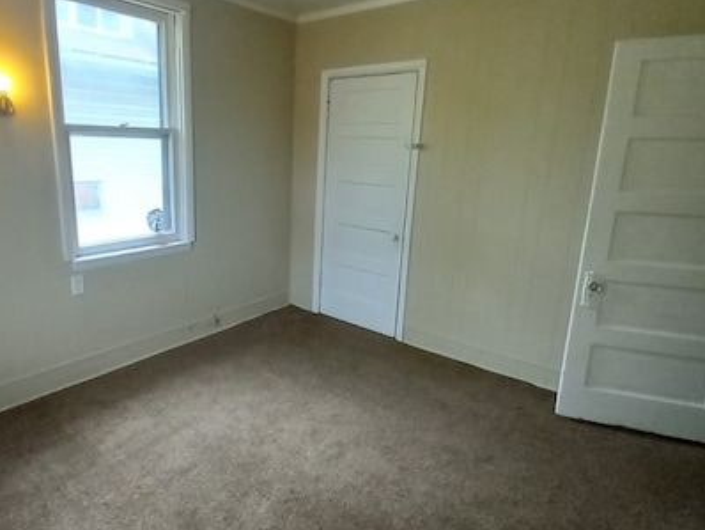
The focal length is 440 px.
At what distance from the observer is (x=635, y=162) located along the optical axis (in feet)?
8.26

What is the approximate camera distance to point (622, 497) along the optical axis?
7.47 feet

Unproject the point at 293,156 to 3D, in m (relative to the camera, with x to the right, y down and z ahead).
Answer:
(-0.57, -0.99, 3.93)

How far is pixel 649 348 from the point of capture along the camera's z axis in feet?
8.90

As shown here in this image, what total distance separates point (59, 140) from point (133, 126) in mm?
534

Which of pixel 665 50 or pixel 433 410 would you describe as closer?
pixel 665 50

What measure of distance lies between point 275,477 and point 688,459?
2.10m

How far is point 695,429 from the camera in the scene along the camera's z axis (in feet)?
8.99

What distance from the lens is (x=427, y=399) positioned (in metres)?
2.92

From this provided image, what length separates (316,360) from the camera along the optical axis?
327 centimetres

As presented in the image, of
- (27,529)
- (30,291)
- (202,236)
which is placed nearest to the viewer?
(27,529)

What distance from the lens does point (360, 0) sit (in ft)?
10.9

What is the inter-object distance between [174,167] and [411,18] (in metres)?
2.01

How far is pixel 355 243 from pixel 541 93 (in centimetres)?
170

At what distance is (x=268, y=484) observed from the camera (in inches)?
80.5

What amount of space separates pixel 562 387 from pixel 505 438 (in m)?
0.52

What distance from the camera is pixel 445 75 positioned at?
3159mm

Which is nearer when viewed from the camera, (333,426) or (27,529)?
(27,529)

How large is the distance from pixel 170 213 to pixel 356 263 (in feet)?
5.24

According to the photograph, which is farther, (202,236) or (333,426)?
(202,236)

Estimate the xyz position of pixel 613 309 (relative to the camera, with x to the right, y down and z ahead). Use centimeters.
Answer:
(139, 23, 272)

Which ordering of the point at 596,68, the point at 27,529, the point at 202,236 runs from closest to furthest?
the point at 27,529
the point at 596,68
the point at 202,236

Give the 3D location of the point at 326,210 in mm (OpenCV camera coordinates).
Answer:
(-262, -498, 3903)
